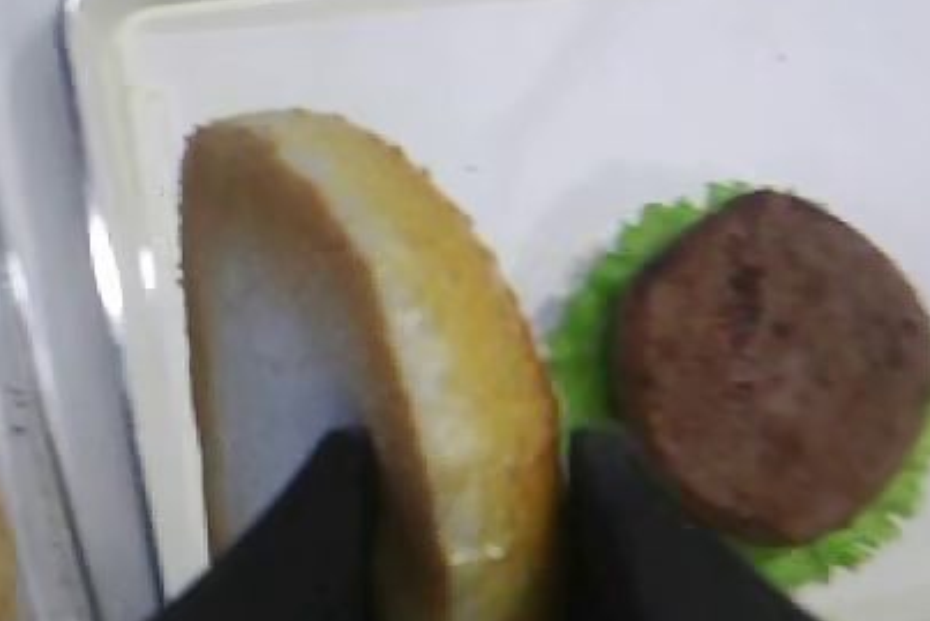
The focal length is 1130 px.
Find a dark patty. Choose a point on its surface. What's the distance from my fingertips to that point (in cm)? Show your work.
Where the fingertips would meet: pixel (471, 551), depth: about 12.1 cm
Dark patty: pixel (774, 342), depth: about 30.3 cm
Ahead = object depth - fingertip depth = 30.3 - 12.1 = 18.2 cm
Right of the fingertips: about 8.2 cm
Down from the fingertips: about -1.4 cm
Total distance = sqrt(ahead^2 + right^2 + down^2) = sqrt(18.2^2 + 8.2^2 + (-1.4)^2) = 20.0 cm
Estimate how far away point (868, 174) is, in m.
0.369
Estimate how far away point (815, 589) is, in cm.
33.6
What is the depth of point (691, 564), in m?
0.088
